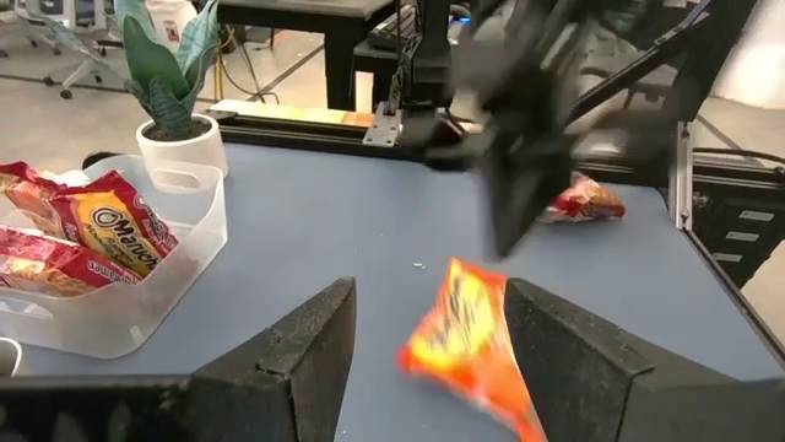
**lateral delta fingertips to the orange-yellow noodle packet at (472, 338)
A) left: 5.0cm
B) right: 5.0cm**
B)

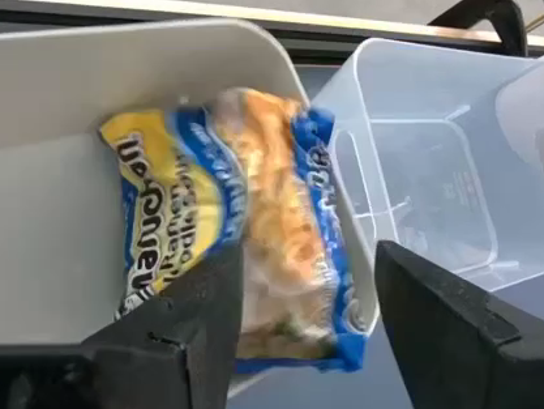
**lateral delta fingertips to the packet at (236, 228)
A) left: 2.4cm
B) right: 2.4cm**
A)

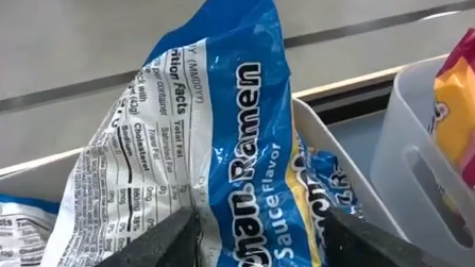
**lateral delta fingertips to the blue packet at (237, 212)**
left: 0.8cm

